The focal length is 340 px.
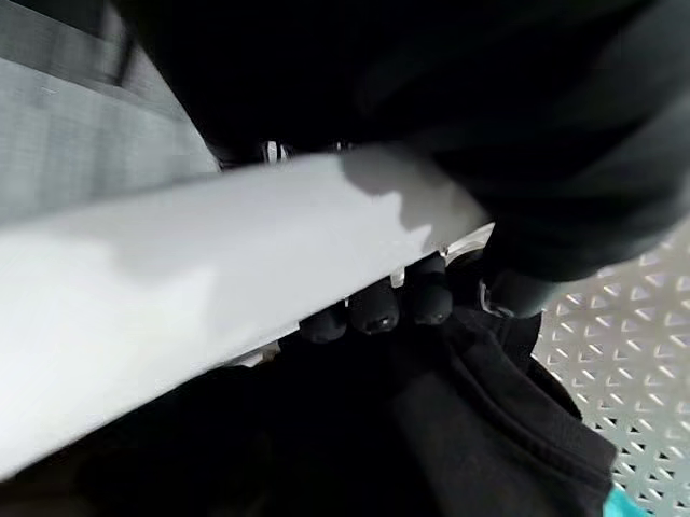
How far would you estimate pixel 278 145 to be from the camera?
102 mm

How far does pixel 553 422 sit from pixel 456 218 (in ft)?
0.356

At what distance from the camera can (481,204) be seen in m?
0.081

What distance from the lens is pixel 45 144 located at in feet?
1.927

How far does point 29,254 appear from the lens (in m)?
0.047

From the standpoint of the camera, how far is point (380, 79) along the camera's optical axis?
0.172 feet

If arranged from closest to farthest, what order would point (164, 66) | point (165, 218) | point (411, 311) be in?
1. point (165, 218)
2. point (164, 66)
3. point (411, 311)

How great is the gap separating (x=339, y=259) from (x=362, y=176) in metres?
0.018

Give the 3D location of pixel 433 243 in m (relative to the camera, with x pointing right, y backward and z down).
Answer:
(0.021, -0.086, -0.009)

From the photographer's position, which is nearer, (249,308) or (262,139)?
(249,308)

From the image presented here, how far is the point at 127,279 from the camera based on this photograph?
0.052 metres

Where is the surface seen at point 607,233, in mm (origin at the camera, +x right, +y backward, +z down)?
(49, -64, -9)

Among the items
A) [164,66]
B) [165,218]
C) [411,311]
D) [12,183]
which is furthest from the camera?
[12,183]

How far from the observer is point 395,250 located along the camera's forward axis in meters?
0.079

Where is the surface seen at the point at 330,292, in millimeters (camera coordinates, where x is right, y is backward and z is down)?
(-5, -74, 3)

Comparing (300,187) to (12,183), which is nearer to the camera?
(300,187)

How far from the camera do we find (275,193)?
0.208 feet

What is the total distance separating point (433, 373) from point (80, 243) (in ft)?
0.445

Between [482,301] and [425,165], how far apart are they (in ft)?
0.213

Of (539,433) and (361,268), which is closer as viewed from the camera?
(361,268)

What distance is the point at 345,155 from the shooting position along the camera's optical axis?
0.226 feet

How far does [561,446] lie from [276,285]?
13.4 centimetres
